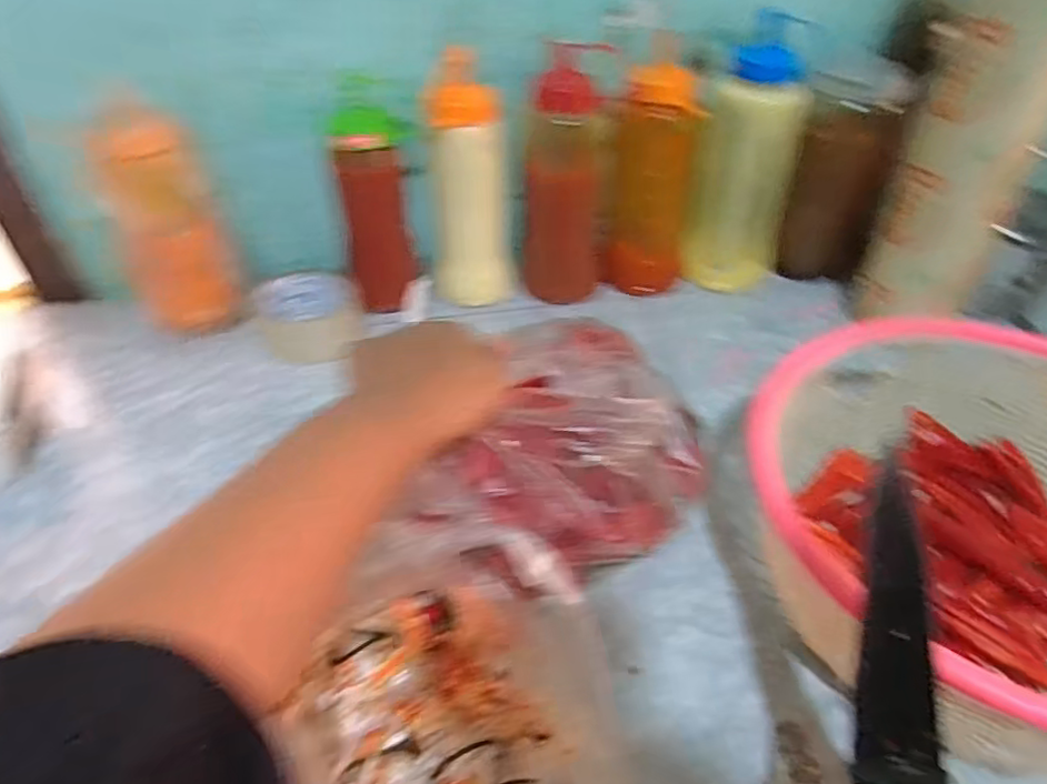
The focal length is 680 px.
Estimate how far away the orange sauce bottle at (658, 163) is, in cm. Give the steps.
Opposite edges: (667, 61), (636, 295)
True size ≈ 23.0 cm
Size in pixels = √((667 − 636)² + (295 − 61)²) = 236 px
Depth = focal length × true size ÷ size in pixels = 680 × 23.0 ÷ 236 = 66.3 cm
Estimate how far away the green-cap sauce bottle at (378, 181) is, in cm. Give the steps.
Opposite edges: (360, 76), (384, 315)
True size ≈ 21.5 cm
Size in pixels = √((384 − 360)² + (315 − 76)²) = 240 px
Depth = focal length × true size ÷ size in pixels = 680 × 21.5 ÷ 240 = 60.9 cm
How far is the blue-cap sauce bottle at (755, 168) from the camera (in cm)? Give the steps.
Opposite edges: (778, 12), (716, 291)
True size ≈ 28.0 cm
Size in pixels = √((778 − 716)² + (291 − 12)²) = 286 px
Depth = focal length × true size ÷ size in pixels = 680 × 28.0 ÷ 286 = 66.6 cm
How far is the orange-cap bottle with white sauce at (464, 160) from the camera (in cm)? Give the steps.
Opposite edges: (460, 46), (477, 306)
True size ≈ 23.8 cm
Size in pixels = √((477 − 460)² + (306 − 46)²) = 261 px
Depth = focal length × true size ÷ size in pixels = 680 × 23.8 ÷ 261 = 62.0 cm
